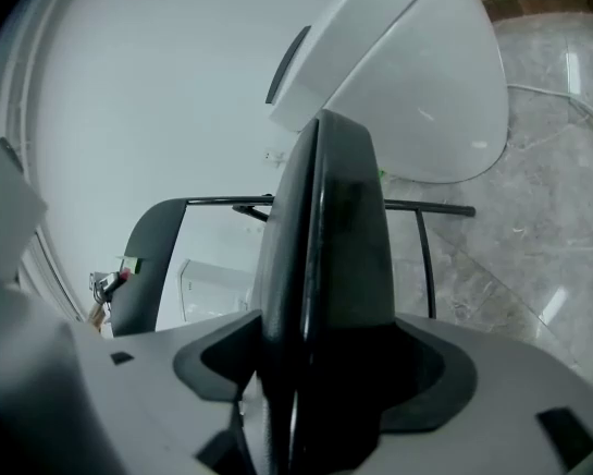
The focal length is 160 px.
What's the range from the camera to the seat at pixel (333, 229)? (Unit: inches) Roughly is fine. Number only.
3
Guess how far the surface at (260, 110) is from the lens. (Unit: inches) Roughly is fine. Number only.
26
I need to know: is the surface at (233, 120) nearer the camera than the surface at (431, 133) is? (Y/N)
N
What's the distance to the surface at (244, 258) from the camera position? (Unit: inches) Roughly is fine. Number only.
42
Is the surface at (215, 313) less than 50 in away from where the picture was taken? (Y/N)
Y
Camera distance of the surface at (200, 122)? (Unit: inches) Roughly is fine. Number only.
25
